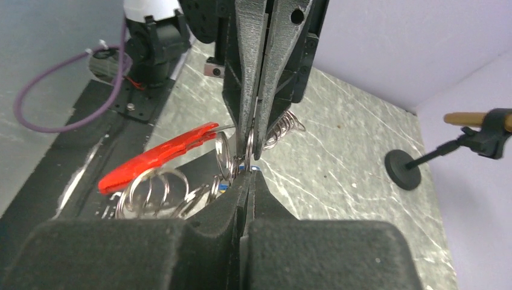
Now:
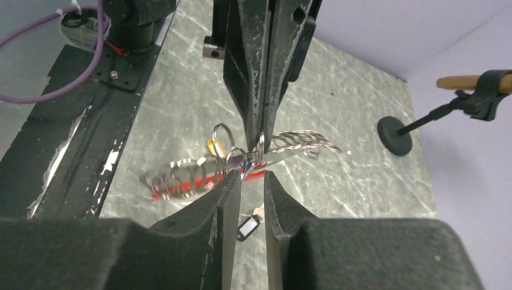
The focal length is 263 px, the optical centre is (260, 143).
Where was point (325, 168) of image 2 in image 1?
[328, 200]
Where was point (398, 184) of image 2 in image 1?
[406, 219]
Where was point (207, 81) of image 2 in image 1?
[216, 113]
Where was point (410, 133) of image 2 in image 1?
[419, 167]
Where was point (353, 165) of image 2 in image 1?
[358, 199]
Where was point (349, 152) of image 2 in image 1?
[354, 185]
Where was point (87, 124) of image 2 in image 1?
[103, 152]
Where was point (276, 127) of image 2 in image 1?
[280, 158]
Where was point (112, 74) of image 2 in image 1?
[129, 106]
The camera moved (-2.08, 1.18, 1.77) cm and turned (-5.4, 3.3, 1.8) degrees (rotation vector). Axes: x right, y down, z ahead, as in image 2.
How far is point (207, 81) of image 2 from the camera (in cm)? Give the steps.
In image 1: (216, 113)
Lens distortion: small
With the camera's turn undone = (216, 113) rotated by (5.4, -3.3, -1.8) degrees = (198, 89)
Shift in x = 198 - 207 = -9 px, too small to triangulate
Depth ~ 49.9 cm
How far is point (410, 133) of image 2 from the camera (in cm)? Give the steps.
In image 1: (419, 167)
Lens distortion: small
With the camera's turn undone = (419, 167) rotated by (5.4, -3.3, -1.8) degrees = (399, 137)
Shift in x = 399 - 410 = -11 px
Pixels from centre = 399 - 260 = 139 px
Depth = (focal length * move right - pixels from centre * move ahead) / shift = (263 * (-2.08) - 139 * 1.77) / (-11) = (-547.04 - 246.03) / (-11) = -793.07 / (-11) = 72.1 cm
